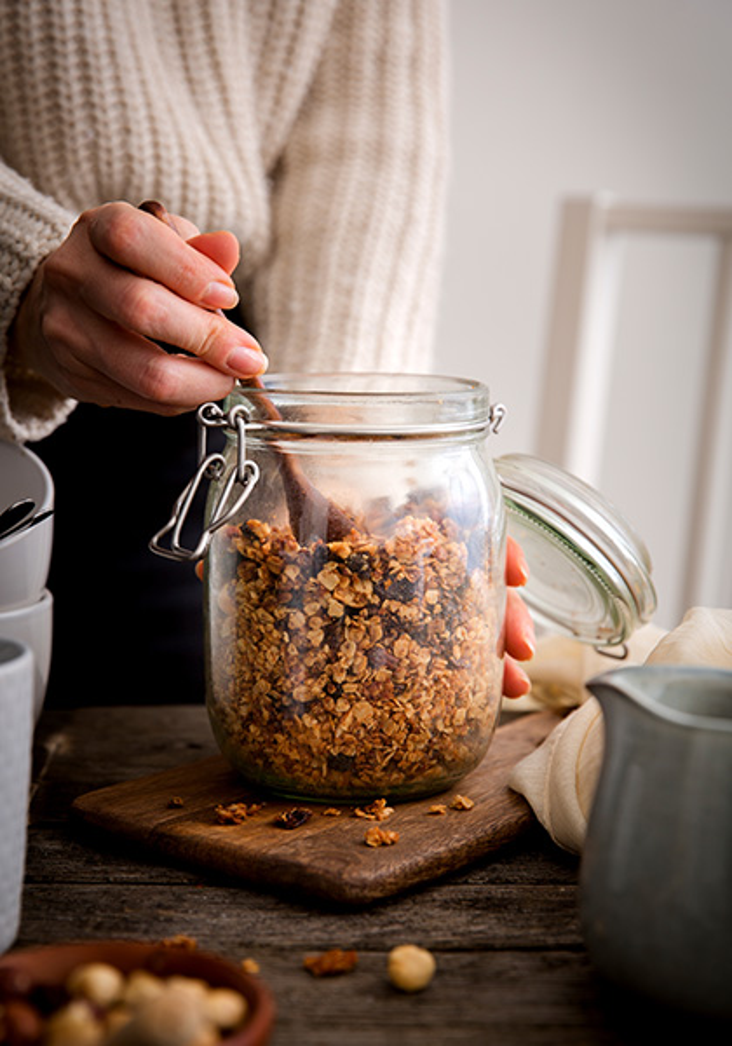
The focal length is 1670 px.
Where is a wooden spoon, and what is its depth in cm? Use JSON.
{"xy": [293, 476], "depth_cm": 60.4}
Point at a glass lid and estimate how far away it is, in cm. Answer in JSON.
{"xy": [576, 553], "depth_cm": 65.2}
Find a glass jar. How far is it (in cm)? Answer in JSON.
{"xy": [382, 577], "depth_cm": 58.7}
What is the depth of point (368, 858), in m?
0.56
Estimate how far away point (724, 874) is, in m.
0.46
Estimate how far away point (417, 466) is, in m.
0.61
